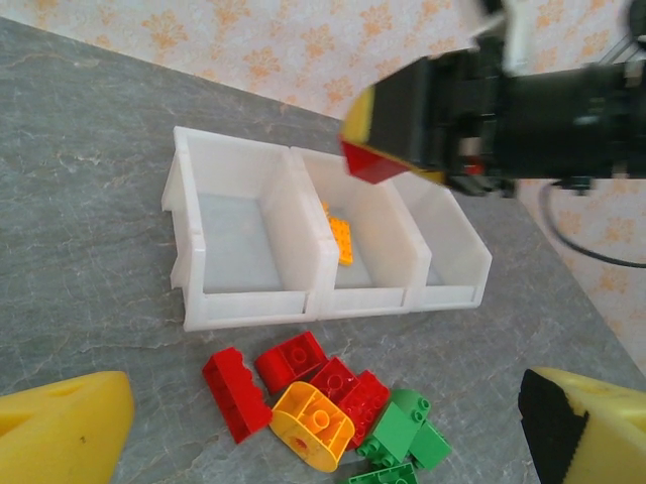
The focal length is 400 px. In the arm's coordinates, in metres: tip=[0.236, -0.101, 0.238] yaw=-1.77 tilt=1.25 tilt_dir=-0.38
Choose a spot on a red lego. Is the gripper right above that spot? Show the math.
Red lego: at (229, 378)
Spot straight below the gripper: below the image
Gap right in the image ≈ 0.029 m
Gap up in the image ≈ 0.089 m
Image right, in the arm's axes = (cos(yaw), sin(yaw)) = (cos(-1.77), sin(-1.77)) = (-0.198, -0.980)
Image up, in the arm's axes = (-sin(yaw), cos(yaw)) = (0.980, -0.198)
Move = gap right * image right + gap up * image up = 0.029 * (-0.198, -0.980) + 0.089 * (0.980, -0.198) = (0.081, -0.046) m
Target = tip + move = (0.236, -0.101) + (0.081, -0.046) = (0.317, -0.147) m
Length of the move = sqrt(0.081^2 + (-0.046)^2) = 0.093 m
Lined up (within 0.02 m)? 0.093 >= 0.02, so no
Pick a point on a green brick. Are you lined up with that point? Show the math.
Green brick: at (429, 448)
Spot straight below the gripper: below the image
Gap right in the image ≈ 0.215 m
Gap up in the image ≈ 0.067 m
Image right, in the arm's axes = (cos(yaw), sin(yaw)) = (cos(-1.77), sin(-1.77)) = (-0.198, -0.980)
Image up, in the arm's axes = (-sin(yaw), cos(yaw)) = (0.980, -0.198)
Move = gap right * image right + gap up * image up = 0.215 * (-0.198, -0.980) + 0.067 * (0.980, -0.198) = (0.023, -0.224) m
Target = tip + move = (0.236, -0.101) + (0.023, -0.224) = (0.259, -0.325) m
Length of the move = sqrt(0.023^2 + (-0.224)^2) = 0.225 m
Lined up (within 0.02 m)? 0.225 >= 0.02, so no
